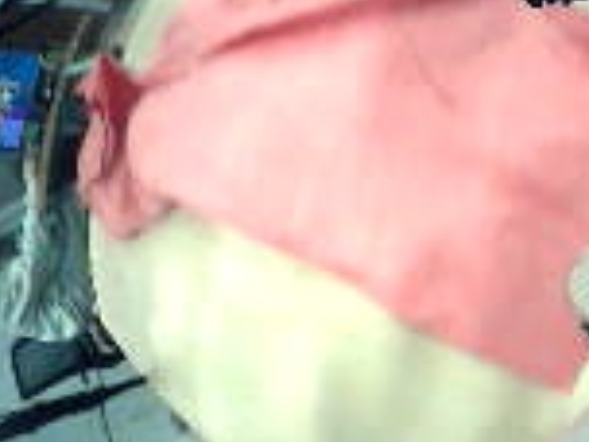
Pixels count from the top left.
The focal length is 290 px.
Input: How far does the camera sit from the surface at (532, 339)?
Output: About 10.3 cm
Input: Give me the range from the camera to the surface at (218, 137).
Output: About 21.6 cm
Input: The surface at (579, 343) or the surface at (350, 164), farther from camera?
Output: The surface at (350, 164)
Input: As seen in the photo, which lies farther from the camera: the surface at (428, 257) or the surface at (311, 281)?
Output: The surface at (311, 281)
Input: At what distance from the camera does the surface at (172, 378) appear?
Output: About 37.4 cm
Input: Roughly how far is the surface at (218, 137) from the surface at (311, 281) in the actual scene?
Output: About 12.1 cm
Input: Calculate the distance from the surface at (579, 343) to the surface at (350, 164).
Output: About 15.9 cm
